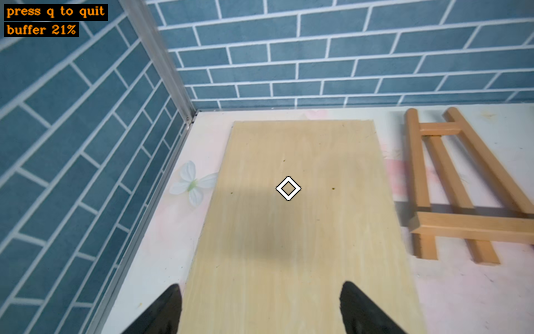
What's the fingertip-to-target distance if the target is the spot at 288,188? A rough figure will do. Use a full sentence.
The distance from the fingertips to the spot at 288,188 is 25 cm.
